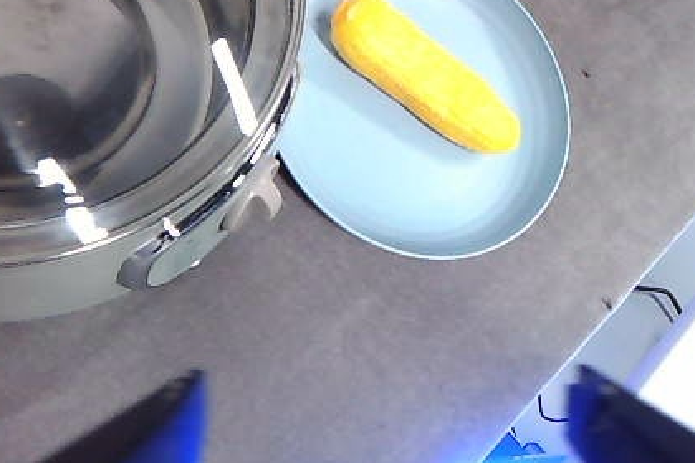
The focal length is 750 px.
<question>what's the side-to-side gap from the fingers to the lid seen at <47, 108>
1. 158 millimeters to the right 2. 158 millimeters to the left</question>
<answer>2</answer>
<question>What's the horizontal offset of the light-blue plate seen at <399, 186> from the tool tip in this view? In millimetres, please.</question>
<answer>7 millimeters to the right</answer>
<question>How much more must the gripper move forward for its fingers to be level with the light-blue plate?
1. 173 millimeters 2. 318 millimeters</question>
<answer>2</answer>
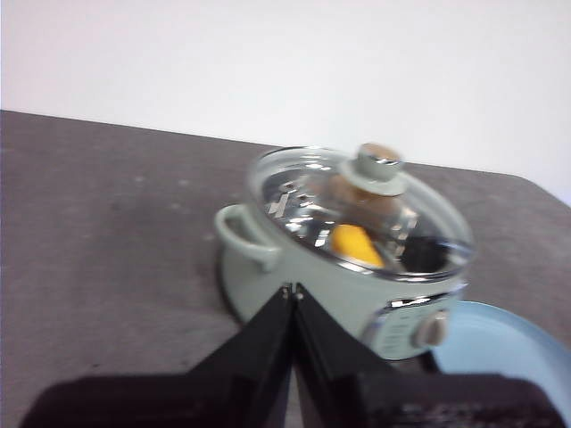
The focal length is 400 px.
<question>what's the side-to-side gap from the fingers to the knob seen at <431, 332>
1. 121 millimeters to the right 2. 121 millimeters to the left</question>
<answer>1</answer>
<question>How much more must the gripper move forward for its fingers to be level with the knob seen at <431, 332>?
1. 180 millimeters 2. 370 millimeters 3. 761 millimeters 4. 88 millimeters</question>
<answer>1</answer>
